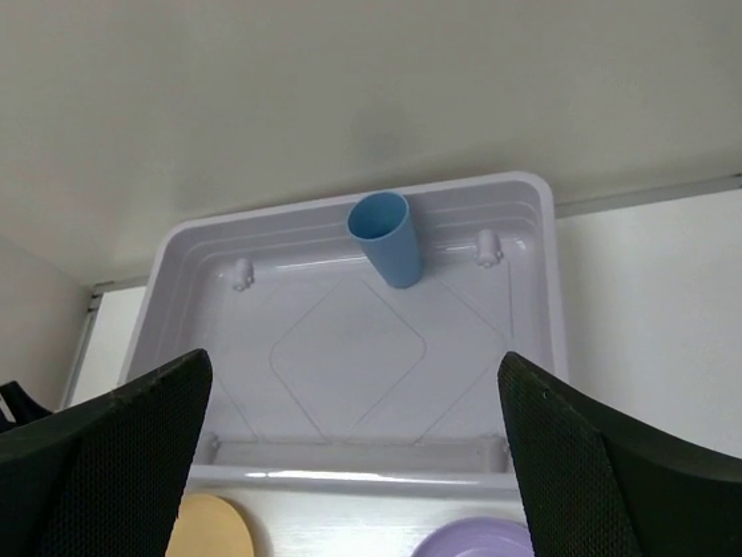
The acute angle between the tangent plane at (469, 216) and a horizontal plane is 83 deg.
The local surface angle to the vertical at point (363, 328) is 90 deg.
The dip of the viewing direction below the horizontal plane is 54 deg.
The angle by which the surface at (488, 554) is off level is 1 deg.
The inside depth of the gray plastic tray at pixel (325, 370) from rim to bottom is 4.3 in.
